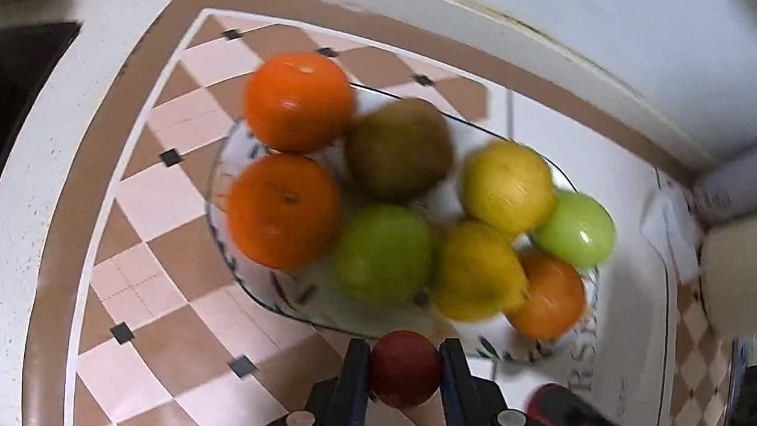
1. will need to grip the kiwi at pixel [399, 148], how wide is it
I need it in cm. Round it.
Approx. 7 centimeters.
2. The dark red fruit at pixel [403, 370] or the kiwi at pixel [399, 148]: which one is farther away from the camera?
The kiwi.
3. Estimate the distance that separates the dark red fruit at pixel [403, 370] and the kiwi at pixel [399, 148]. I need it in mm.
Approx. 126 millimeters.
